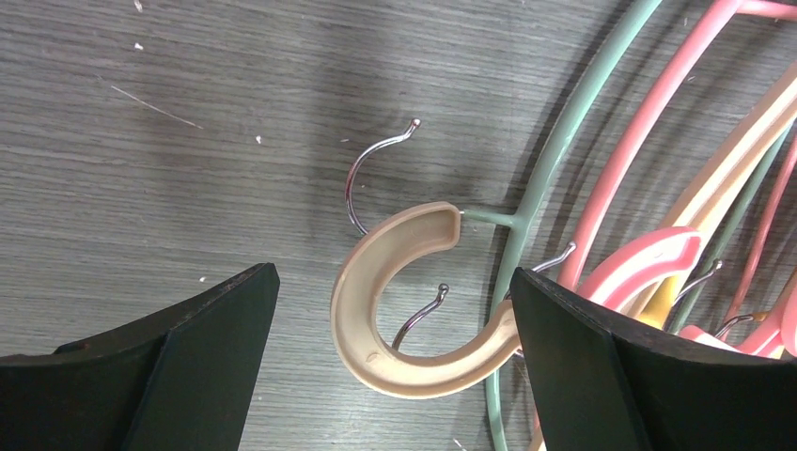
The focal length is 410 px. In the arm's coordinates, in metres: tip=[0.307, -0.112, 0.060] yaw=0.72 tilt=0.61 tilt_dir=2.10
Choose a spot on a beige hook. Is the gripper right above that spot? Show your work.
Beige hook: pixel (362, 301)
Spot straight below the gripper: (380, 238)
Gap right in the picture ≈ -0.010 m
Gap up in the picture ≈ -0.004 m
Picture right, in the arm's axes = (cos(yaw), sin(yaw)) = (cos(0.72), sin(0.72)) = (0.752, 0.659)
Picture up, in the arm's axes = (-sin(yaw), cos(yaw)) = (-0.659, 0.752)
Move = gap right * picture right + gap up * picture up = -0.010 * (0.752, 0.659) + (-0.004) * (-0.659, 0.752) = (-0.005, -0.010) m
Target = tip + move = (0.307, -0.112) + (-0.005, -0.010) = (0.302, -0.122) m
Length of the move = sqrt((-0.005)^2 + (-0.010)^2) = 0.011 m
Lined up (within 0.02 m)? 0.011 < 0.02, so yes
